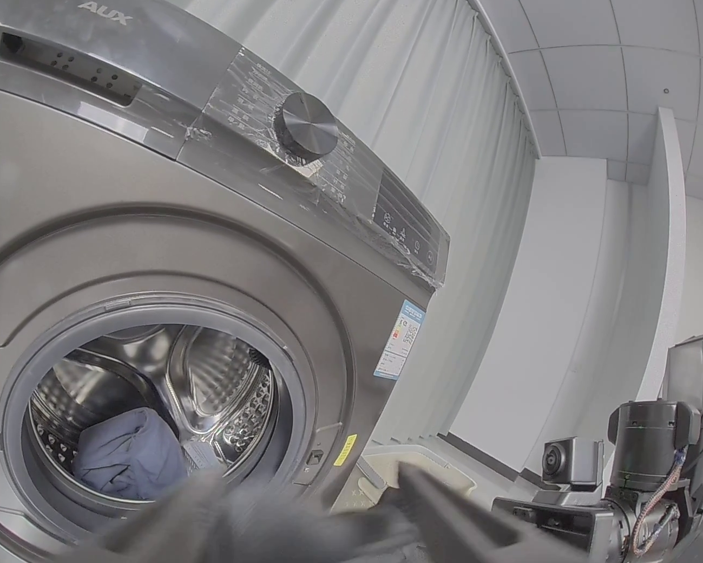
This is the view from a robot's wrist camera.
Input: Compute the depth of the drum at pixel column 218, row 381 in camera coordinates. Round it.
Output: 52cm
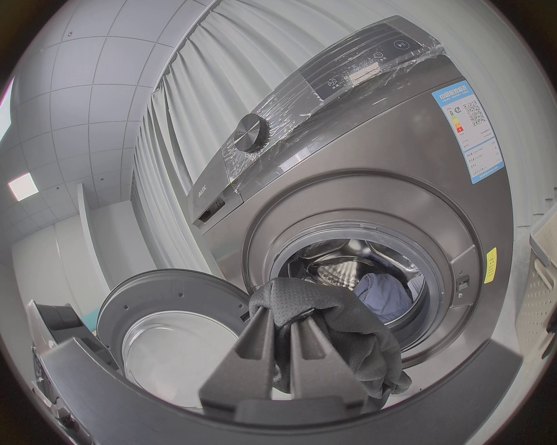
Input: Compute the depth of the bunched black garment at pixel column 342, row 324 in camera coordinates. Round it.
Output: 7cm
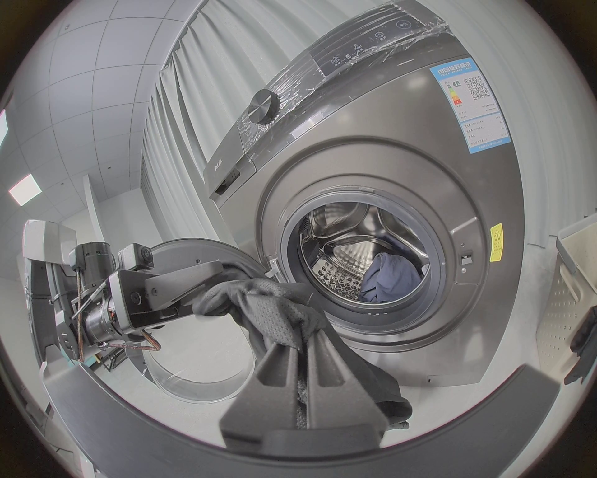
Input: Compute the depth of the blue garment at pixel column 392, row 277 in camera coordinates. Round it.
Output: 40cm
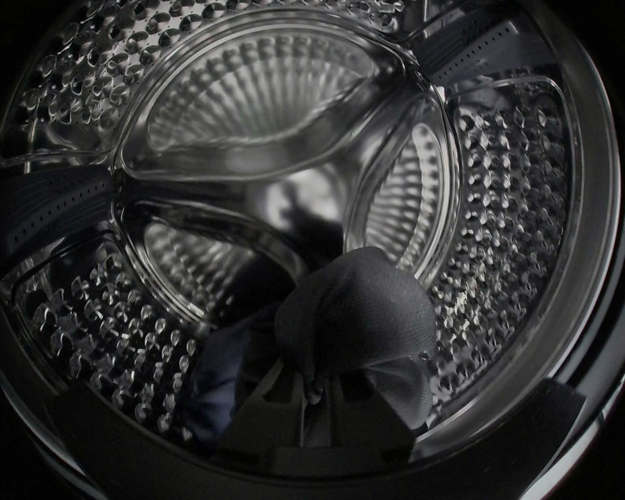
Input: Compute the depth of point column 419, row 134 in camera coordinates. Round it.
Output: 18cm
